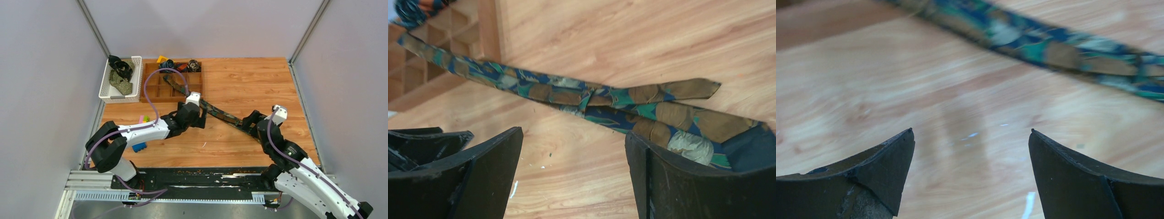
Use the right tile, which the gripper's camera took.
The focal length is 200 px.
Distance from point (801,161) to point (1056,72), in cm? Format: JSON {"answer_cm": 30.2}
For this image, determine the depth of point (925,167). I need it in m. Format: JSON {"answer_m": 0.220}
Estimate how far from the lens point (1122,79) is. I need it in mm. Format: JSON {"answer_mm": 230}
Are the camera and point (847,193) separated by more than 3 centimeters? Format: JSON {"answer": true}
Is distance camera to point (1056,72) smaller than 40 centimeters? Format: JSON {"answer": true}
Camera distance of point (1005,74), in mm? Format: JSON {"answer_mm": 233}
